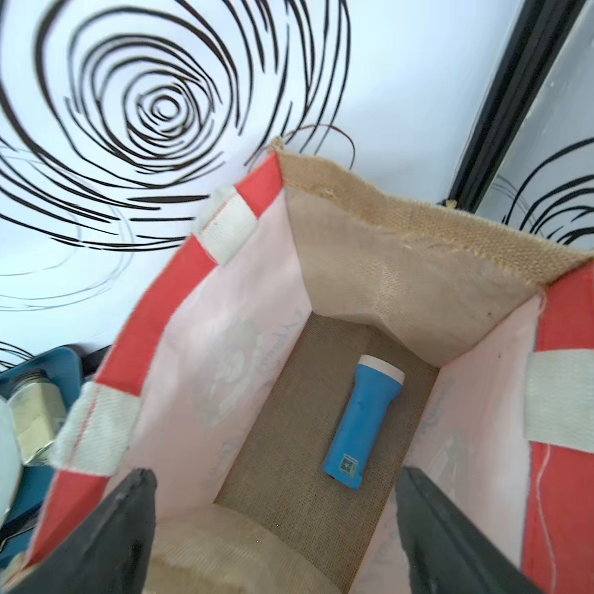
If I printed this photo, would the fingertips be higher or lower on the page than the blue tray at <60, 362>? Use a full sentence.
In the photo, the fingertips appear lower than the blue tray at <60, 362>.
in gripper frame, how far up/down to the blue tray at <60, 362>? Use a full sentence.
The gripper's vertical error to the blue tray at <60, 362>, expressed in its own frame, is 18.1 centimetres down.
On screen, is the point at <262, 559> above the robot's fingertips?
No.
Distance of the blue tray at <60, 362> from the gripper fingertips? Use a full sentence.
Right now, the blue tray at <60, 362> is 44.9 centimetres from the gripper tips.
